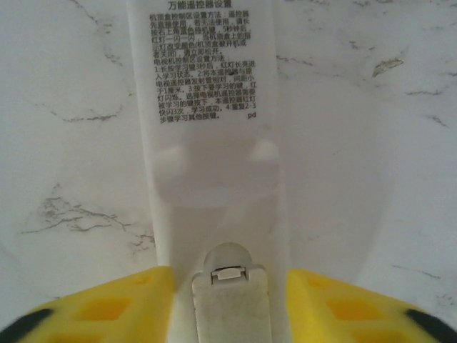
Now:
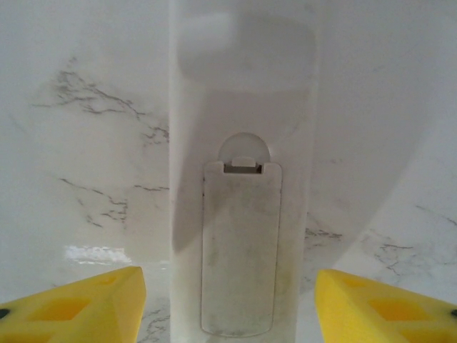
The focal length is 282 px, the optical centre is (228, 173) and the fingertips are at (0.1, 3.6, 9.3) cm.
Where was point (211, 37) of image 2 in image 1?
[182, 163]
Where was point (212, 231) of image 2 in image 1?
[208, 340]
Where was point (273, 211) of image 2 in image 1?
[264, 313]
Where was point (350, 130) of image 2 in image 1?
[321, 209]
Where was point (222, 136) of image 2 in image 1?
[205, 250]
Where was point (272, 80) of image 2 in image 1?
[243, 192]
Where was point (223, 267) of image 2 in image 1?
out of view
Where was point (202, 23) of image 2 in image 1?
[173, 153]
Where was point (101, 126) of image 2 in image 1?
[89, 242]
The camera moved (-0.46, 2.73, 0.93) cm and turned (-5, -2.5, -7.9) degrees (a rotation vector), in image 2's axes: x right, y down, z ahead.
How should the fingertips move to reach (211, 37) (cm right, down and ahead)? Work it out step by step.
Same point in image 1: (182, 163)
Lens distortion: small
With the camera's turn undone = (182, 163) rotated by (5, 2.5, 7.9) degrees = (198, 133)
Disparity in y = 133 - 37 = 96 px
Pixels from centre = 133 - 173 = -40 px
Depth = (focal length * move down - pixels from centre * move ahead) / disparity = (282 * 2.73 - (-40) * 0.93) / 96 = (769.86 - (-37.2)) / 96 = 807.06 / 96 = 8.4 cm
Right of the camera = (x - centre x) * depth / focal length = (211 - 228) * 8.4 / 282 = -0.5 cm
Down from the camera = (y - centre y) * depth / focal length = (37 - 173) * 8.4 / 282 = -4.1 cm
From the fingertips = (right, down, depth) - fingertips = (-0.5, -4.1, 8.4) - (0.1, 3.6, 9.3) = (-0.6, -7.7, -0.9) cm
Between the fingers? no
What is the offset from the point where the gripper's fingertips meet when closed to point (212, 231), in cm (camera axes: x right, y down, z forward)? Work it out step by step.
Same point in image 1: (208, 340)
Lens distortion: small
With the camera's turn undone = (208, 340) rotated by (5, 2.5, 7.9) degrees = (201, 305)
Disparity in y = 305 - 231 = 74 px
Pixels from centre = 305 - 173 = 132 px
Depth = (focal length * move down - pixels from centre * move ahead) / disparity = (282 * 2.73 - 132 * 0.93) / 74 = (769.86 - 122.76) / 74 = 647.1 / 74 = 8.7 cm
Right of the camera = (x - centre x) * depth / focal length = (212 - 228) * 8.7 / 282 = -0.5 cm
Down from the camera = (y - centre y) * depth / focal length = (231 - 173) * 8.7 / 282 = 1.8 cm
From the fingertips = (right, down, depth) - fingertips = (-0.5, 1.8, 8.7) - (0.1, 3.6, 9.3) = (-0.6, -1.8, -0.6) cm
Between the fingers? no
